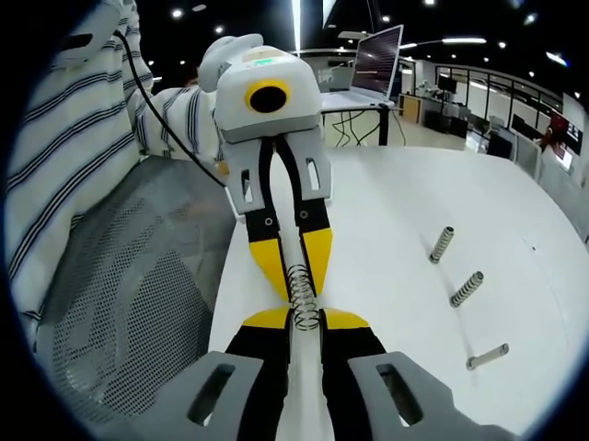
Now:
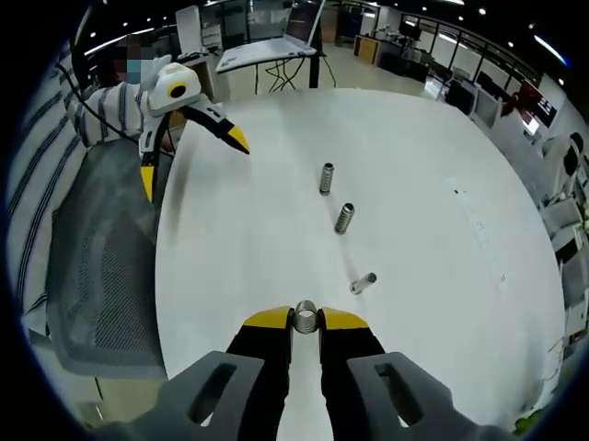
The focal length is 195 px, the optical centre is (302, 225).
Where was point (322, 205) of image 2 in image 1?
[433, 273]
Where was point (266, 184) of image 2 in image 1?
[367, 245]
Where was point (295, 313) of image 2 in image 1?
on the gripper
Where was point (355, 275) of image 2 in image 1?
[471, 351]
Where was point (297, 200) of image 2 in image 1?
[407, 267]
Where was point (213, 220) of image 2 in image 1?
hidden
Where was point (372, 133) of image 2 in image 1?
[456, 192]
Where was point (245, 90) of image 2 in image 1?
hidden
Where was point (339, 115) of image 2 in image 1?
[421, 172]
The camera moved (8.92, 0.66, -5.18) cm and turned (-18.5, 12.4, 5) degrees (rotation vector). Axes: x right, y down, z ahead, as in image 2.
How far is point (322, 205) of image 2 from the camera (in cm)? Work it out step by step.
In image 1: (433, 273)
Lens distortion: too large to triangulate
Depth by eye ≈ 29.1 cm
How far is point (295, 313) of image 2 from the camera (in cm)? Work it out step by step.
In image 1: it moves with the camera, so can't triangulate
Depth by eye ≈ 11.6 cm
